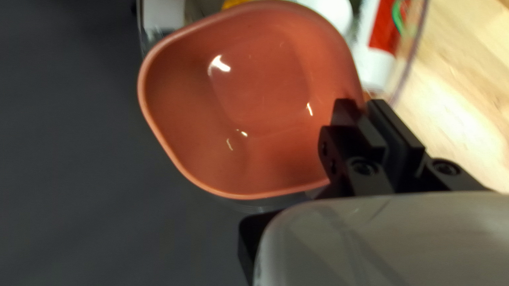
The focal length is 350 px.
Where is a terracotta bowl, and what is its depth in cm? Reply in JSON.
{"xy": [247, 75], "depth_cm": 18.6}
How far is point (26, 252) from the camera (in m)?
0.388
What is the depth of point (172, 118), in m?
0.173
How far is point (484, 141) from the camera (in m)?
0.409
